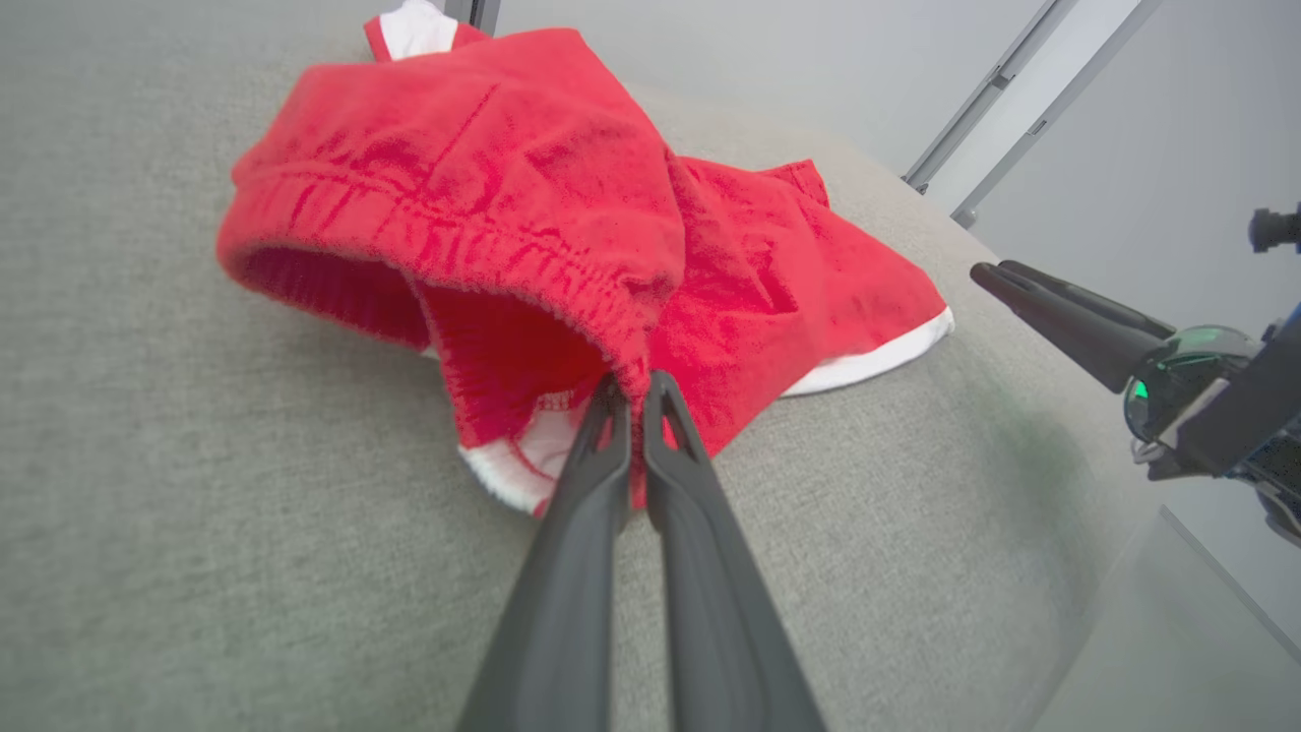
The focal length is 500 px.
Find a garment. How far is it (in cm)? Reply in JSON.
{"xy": [490, 267], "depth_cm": 8.9}
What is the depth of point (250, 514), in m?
0.10
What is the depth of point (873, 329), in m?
0.24
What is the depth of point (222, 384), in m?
0.12
